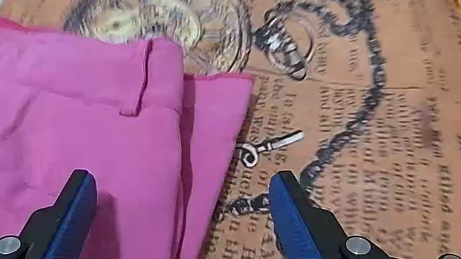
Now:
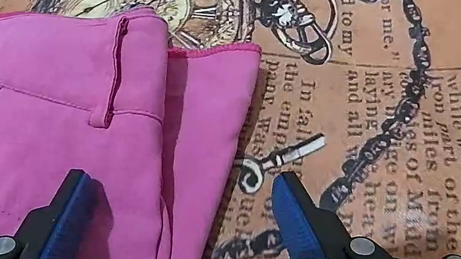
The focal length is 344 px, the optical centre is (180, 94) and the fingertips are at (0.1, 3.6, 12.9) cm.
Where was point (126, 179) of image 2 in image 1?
[150, 165]
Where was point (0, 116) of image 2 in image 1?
[41, 112]
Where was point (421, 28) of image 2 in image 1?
[379, 57]
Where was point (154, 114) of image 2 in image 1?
[176, 109]
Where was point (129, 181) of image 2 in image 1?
[153, 168]
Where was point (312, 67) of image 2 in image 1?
[294, 82]
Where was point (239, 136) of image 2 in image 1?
[238, 137]
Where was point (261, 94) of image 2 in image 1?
[255, 101]
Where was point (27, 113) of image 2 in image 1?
[65, 110]
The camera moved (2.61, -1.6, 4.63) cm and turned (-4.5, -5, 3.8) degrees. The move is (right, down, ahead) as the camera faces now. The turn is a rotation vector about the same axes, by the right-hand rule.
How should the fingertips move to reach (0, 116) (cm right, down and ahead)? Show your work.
In image 1: (41, 112)
Lens distortion: too large to triangulate
Estimated depth ≈ 13.6 cm
Right of the camera ≈ -7.9 cm
Down from the camera ≈ 1.0 cm
From the fingertips = (right, down, depth) - fingertips = (-7.9, 1.0, 13.6) - (0.1, 3.6, 12.9) = (-8.0, -2.6, 0.7) cm
If I closed now, would that point be between the fingertips? no
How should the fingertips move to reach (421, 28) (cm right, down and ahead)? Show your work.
In image 1: (379, 57)
Lens distortion: too large to triangulate
Estimated depth ≈ 14.2 cm
Right of the camera ≈ 12.3 cm
Down from the camera ≈ -3.4 cm
From the fingertips = (right, down, depth) - fingertips = (12.3, -3.4, 14.2) - (0.1, 3.6, 12.9) = (12.2, -7.0, 1.3) cm
If I closed now, would that point be between the fingertips? no
